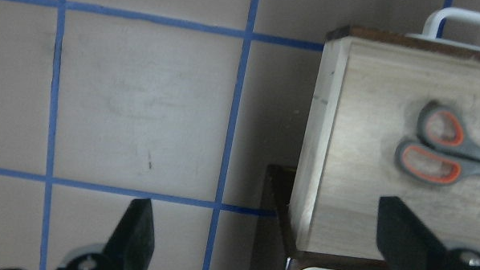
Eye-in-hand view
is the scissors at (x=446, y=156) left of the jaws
No.
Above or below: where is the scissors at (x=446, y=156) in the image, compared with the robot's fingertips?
Above.
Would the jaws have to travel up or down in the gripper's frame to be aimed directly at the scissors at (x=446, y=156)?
Down.
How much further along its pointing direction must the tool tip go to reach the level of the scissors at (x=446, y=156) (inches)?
8.5 in.
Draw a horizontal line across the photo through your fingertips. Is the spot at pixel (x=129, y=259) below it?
Yes.
